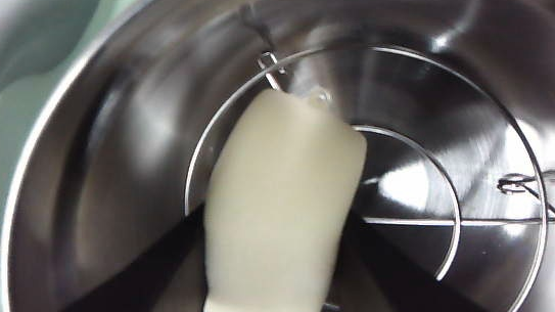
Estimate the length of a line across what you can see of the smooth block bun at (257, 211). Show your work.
Actual size: about 3.0 cm
Opposite edges: (207, 197), (340, 235)
Size in pixels = sqrt((340 - 207)^2 + (235 - 197)^2) = 138 px
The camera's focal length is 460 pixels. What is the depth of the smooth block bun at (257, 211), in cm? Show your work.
Depth = focal length * actual size / size in pixels = 460 * 3.0 / 138 = 10.0 cm
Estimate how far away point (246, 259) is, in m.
0.10
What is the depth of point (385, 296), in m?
0.08
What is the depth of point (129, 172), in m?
0.13
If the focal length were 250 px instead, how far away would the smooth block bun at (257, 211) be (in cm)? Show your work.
Depth = focal length * actual size / size in pixels = 250 * 3.0 / 138 = 5.4 cm
